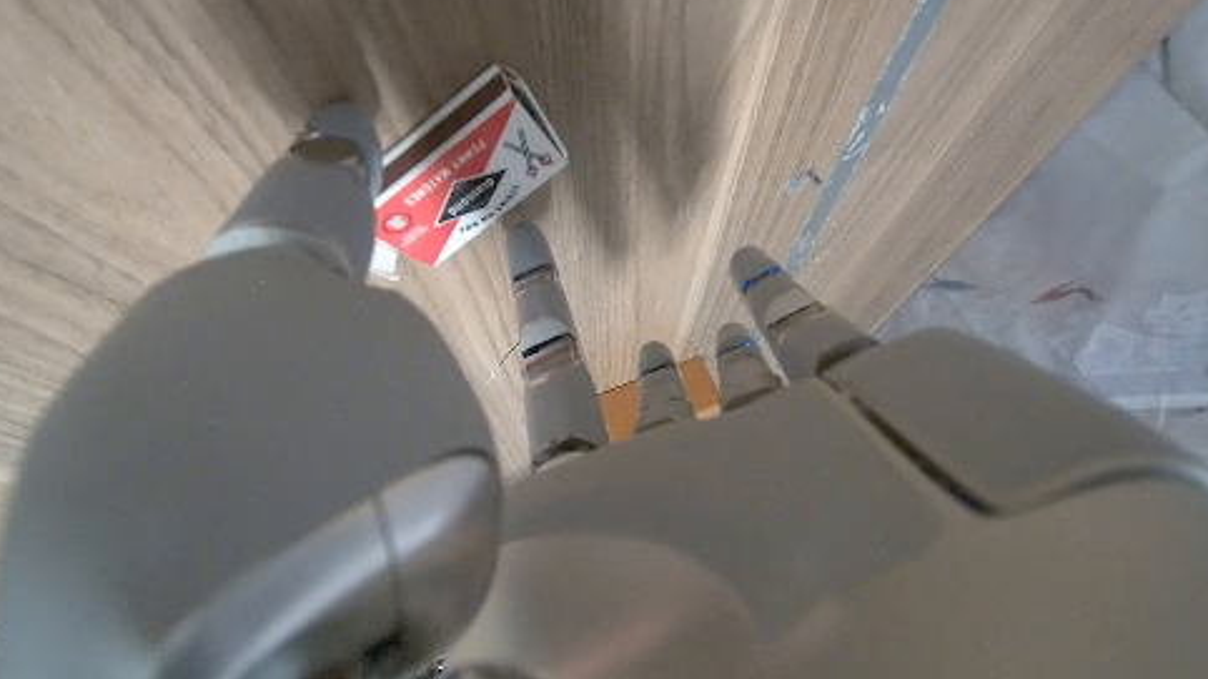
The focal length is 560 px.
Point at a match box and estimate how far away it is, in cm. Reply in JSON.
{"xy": [464, 169], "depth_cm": 14.8}
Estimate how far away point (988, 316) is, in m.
0.545
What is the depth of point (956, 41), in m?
0.239
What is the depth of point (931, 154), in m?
0.327
